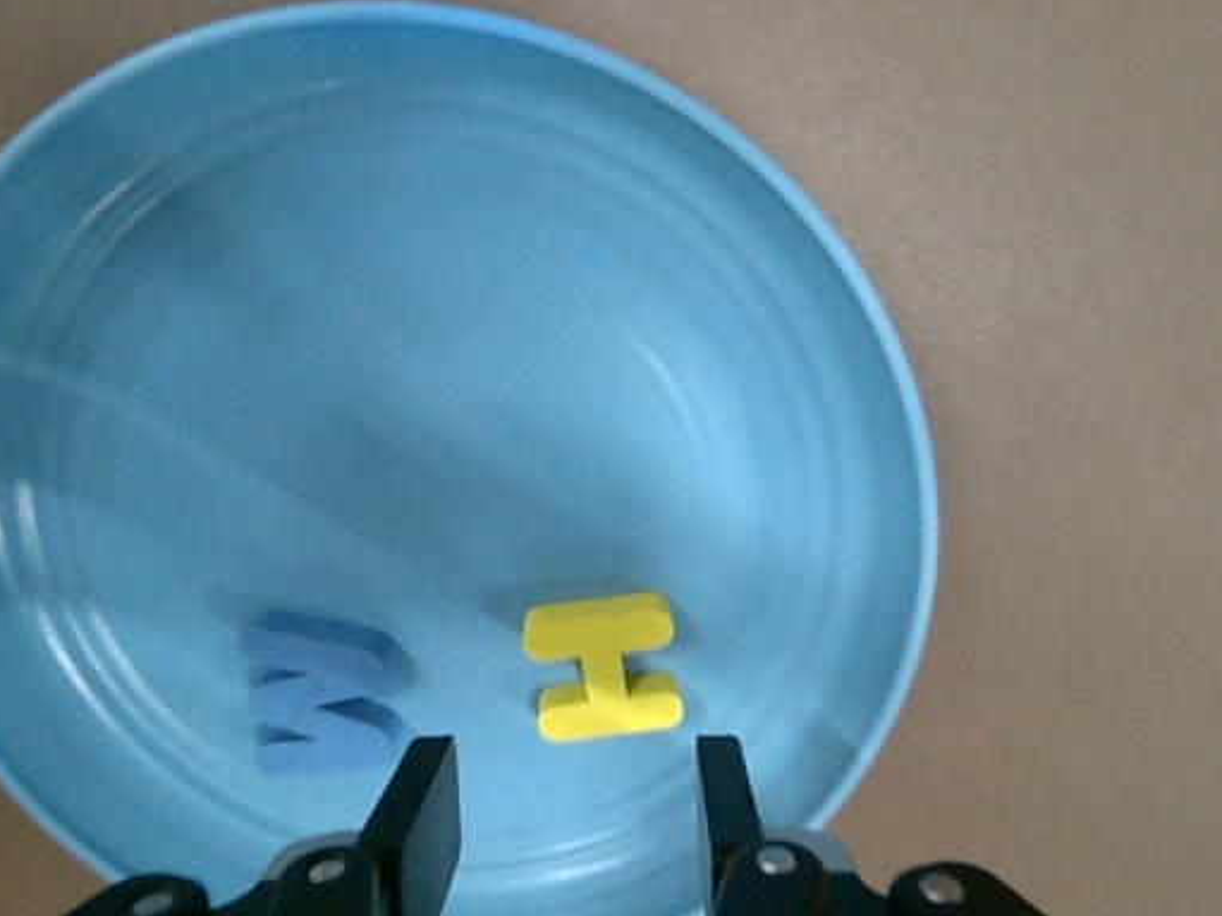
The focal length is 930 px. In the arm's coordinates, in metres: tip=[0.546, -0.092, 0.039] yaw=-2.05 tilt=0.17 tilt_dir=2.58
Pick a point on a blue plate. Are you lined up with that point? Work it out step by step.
Blue plate: at (388, 319)
Spot straight below the gripper: (585, 686)
Offset right in the image ≈ -0.037 m
Offset up in the image ≈ 0.077 m
Image right, in the arm's axes = (cos(yaw), sin(yaw)) = (cos(-2.05), sin(-2.05)) = (-0.461, -0.887)
Image up, in the arm's axes = (-sin(yaw), cos(yaw)) = (0.887, -0.461)
Move = offset right * image right + offset up * image up = -0.037 * (-0.461, -0.887) + 0.077 * (0.887, -0.461) = (0.085, -0.003) m
Goal = tip + move = (0.546, -0.092) + (0.085, -0.003) = (0.631, -0.095) m
Distance to move = sqrt(0.085^2 + (-0.003)^2) = 0.085 m
Lined up (within 0.02 m)? 0.085 >= 0.02, so no
